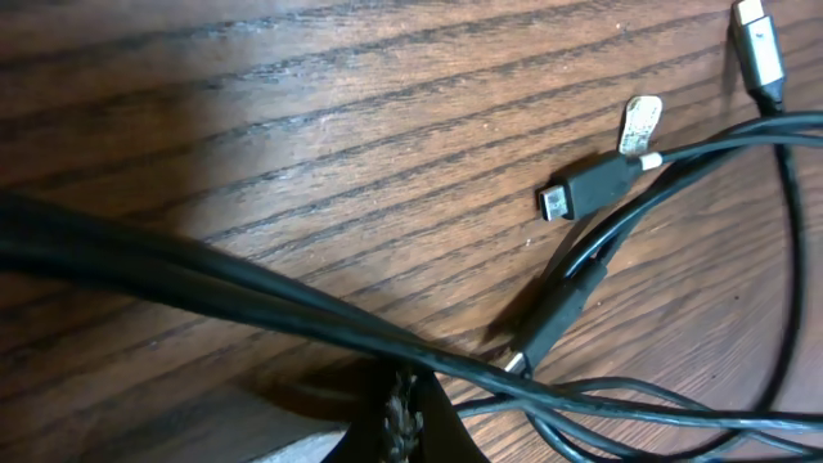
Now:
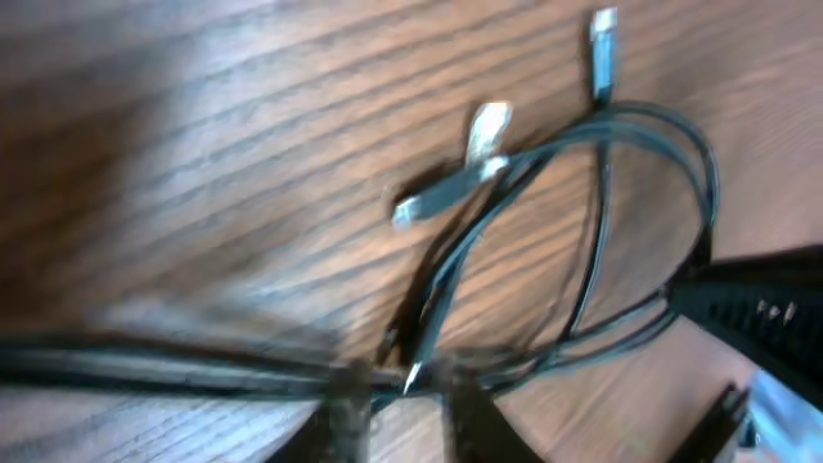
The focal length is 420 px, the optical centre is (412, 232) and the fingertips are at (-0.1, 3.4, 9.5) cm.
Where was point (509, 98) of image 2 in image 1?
[662, 96]
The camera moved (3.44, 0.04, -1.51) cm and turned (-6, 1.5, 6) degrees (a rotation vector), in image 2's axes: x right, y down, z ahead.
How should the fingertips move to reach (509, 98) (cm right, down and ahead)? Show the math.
Match in image 1: (662, 96)
Lens distortion: small
Corrected for the turn = (662, 96) rotated by (6, -1.5, -6) degrees = (640, 22)
Shift in x = 640 - 509 = 131 px
Pixels from centre = 640 - 412 = 228 px
Depth = (focal length * move right - pixels from centre * move ahead) / shift = (420 * 3.44 - 228 * (-1.51)) / 131 = (1444.8 - (-344.28)) / 131 = 1789.08 / 131 = 13.7 cm
Right of the camera = (x - centre x) * depth / focal length = (509 - 412) * 13.7 / 420 = 3.2 cm
Down from the camera = (y - centre y) * depth / focal length = (98 - 232) * 13.7 / 420 = -4.4 cm
Offset = (right, down, depth) - fingertips = (3.2, -4.4, 13.7) - (-0.1, 3.4, 9.5) = (3.3, -7.8, 4.2) cm
Between the fingers? no
